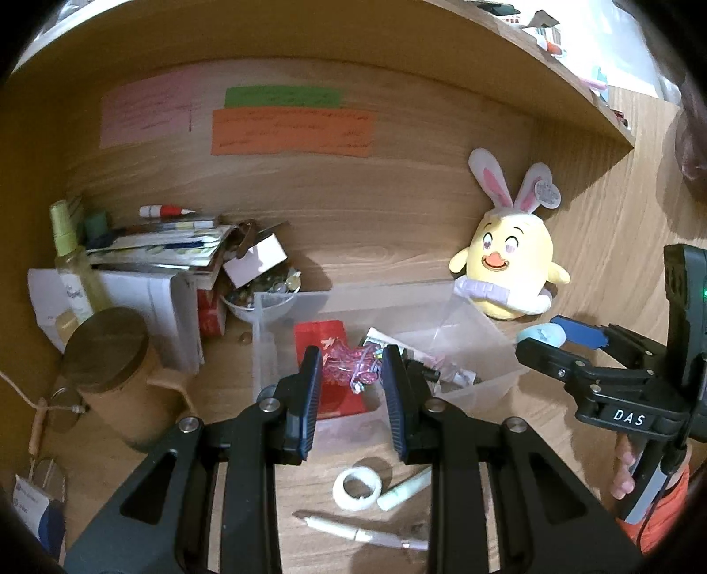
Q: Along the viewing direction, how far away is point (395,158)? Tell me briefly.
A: Measured from the camera, point (395,158) is 14.0 inches away.
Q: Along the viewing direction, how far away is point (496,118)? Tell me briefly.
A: Measured from the camera, point (496,118) is 13.6 inches away.
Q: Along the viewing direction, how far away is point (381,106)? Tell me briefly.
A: Measured from the camera, point (381,106) is 12.1 inches away.
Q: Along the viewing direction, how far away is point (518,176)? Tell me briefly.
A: Measured from the camera, point (518,176) is 16.3 inches away.
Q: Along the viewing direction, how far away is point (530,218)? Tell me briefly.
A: Measured from the camera, point (530,218) is 13.6 inches away.
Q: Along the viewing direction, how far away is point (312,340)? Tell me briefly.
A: Measured from the camera, point (312,340) is 11.1 inches away.
